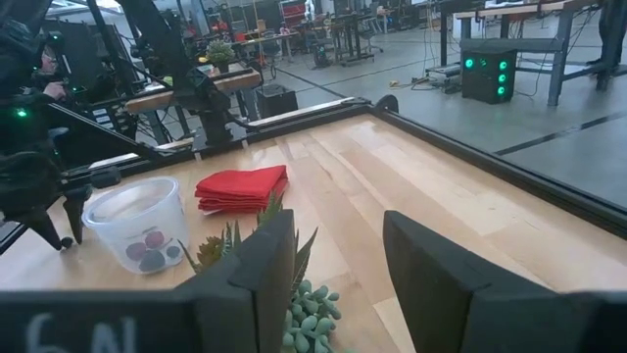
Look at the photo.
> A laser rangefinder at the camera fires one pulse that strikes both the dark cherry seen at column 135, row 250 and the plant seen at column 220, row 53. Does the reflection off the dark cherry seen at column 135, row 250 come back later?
no
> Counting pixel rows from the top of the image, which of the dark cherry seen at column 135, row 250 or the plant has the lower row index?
the plant
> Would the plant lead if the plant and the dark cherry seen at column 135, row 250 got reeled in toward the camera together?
no
